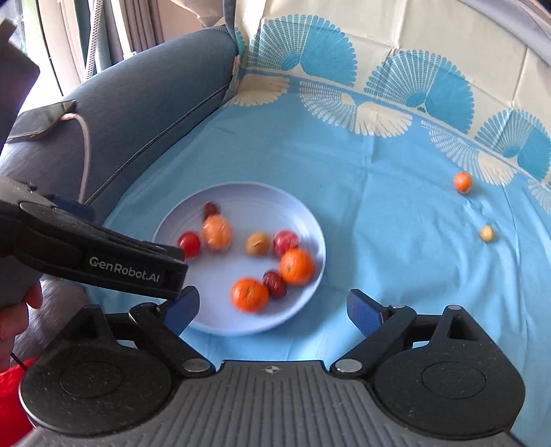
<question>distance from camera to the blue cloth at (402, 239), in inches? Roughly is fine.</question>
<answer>Approximately 12 in.</answer>
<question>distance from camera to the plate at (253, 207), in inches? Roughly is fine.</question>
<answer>Approximately 13 in.</answer>
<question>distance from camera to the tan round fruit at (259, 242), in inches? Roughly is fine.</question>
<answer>Approximately 11 in.</answer>
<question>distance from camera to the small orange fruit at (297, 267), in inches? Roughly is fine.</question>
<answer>Approximately 10 in.</answer>
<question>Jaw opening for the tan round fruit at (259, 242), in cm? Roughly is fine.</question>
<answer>Approximately 3 cm.</answer>
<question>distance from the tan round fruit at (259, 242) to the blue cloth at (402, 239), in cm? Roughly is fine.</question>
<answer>Approximately 19 cm.</answer>
